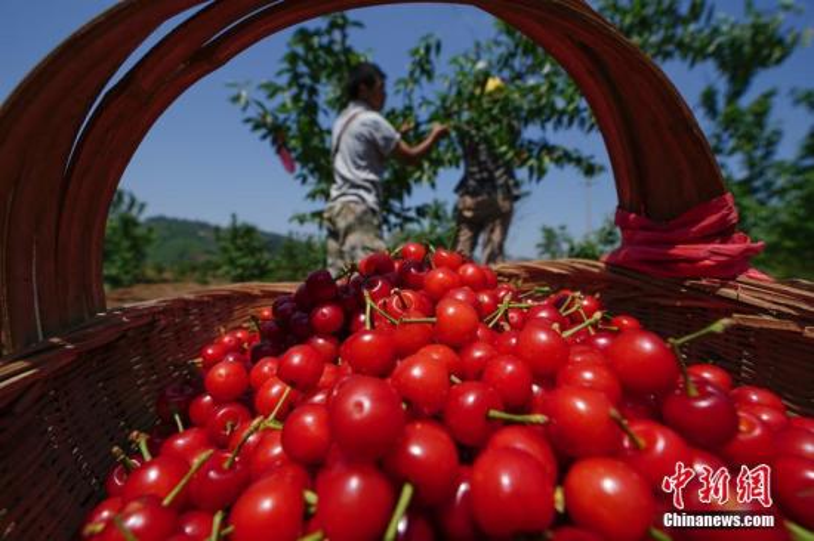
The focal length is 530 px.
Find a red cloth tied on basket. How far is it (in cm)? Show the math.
Position in the image: (687, 244)
Edge pixels: (604, 256), (762, 244)
Apparent span = √((762 − 604)² + (256 − 244)²) = 158 px
True span ≈ 12.0 cm
Distance = focal length × true span / apparent span = 530 × 12.0 / 158 = 40.3 cm
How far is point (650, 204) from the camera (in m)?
0.44
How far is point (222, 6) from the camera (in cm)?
31.1
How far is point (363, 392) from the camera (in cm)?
22.4
